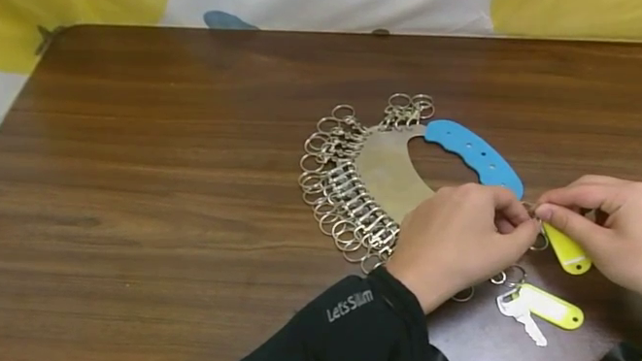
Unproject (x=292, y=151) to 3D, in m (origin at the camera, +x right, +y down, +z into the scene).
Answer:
(-0.025, -0.029, 0.490)

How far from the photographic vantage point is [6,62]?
0.576m

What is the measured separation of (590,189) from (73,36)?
58.3 cm

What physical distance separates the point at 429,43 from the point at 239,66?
0.210 m

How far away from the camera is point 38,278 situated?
1.439 ft

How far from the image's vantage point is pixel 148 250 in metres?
0.443

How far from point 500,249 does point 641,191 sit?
0.100 metres

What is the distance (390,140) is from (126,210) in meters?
0.250

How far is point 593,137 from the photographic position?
46.3 centimetres

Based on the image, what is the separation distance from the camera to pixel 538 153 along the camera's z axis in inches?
18.02

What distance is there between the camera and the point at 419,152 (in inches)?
18.62

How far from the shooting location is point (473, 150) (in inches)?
18.29

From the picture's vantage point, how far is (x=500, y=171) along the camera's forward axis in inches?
17.59

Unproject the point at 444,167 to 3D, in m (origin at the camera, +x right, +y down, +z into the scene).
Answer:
(0.114, -0.014, 0.459)

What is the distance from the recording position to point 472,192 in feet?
1.090

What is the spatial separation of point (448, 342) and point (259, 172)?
24.1 cm

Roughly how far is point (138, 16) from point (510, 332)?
53.6 centimetres

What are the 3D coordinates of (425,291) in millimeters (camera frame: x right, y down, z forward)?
(65, 76, 302)

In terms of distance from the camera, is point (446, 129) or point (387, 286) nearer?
point (387, 286)
